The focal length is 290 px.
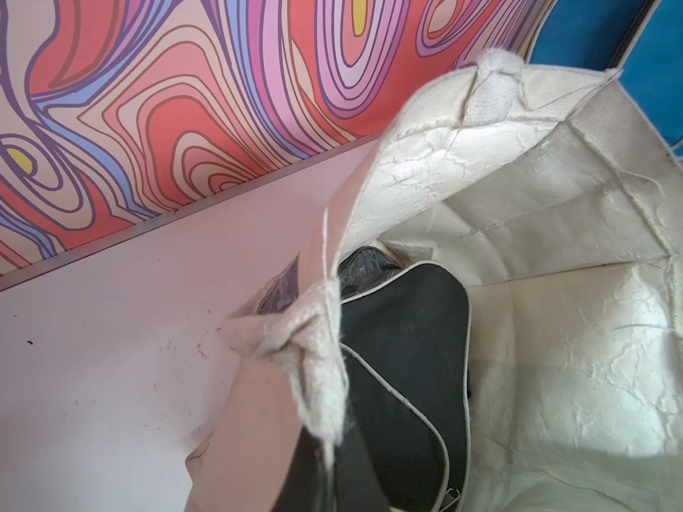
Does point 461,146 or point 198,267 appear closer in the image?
point 461,146

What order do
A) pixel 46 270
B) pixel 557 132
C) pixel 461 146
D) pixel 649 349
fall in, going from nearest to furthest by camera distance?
pixel 461 146 → pixel 557 132 → pixel 649 349 → pixel 46 270

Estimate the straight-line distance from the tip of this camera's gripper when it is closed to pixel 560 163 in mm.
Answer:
210

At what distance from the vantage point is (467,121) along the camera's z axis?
0.147 metres

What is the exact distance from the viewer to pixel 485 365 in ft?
0.971

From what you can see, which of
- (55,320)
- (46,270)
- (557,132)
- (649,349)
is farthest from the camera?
(46,270)

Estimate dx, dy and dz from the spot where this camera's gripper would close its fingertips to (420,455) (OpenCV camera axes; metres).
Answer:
(0.079, 0.128, 0.184)

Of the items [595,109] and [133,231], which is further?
[133,231]

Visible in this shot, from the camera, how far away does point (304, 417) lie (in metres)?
0.077

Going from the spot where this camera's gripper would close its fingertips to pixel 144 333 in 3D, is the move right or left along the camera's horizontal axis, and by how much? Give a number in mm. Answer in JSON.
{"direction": "left", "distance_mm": 250}

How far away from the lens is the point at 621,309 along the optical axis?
0.221 metres

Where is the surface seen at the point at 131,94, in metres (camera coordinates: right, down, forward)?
(-0.257, -0.184, 0.332)

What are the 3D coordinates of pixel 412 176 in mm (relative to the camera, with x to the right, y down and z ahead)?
(39, -42, 163)

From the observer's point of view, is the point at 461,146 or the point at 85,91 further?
the point at 85,91

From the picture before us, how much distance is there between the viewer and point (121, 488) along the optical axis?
28.3cm

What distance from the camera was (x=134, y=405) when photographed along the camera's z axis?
31.9 centimetres

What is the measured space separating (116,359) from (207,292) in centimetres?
12.6

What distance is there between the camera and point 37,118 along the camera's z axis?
0.962 ft

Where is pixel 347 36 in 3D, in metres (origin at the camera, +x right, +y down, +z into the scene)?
(0.008, -0.330, 0.457)

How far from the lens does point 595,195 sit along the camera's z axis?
203 millimetres

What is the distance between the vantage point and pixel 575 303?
24.3 centimetres

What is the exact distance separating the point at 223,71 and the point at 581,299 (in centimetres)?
46.5

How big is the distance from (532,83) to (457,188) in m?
0.061

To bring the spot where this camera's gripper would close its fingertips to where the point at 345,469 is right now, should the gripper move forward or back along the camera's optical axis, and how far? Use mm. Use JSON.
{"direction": "back", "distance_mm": 25}

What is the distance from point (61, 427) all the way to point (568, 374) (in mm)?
500

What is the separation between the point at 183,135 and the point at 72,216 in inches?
7.43

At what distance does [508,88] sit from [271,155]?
44.5cm
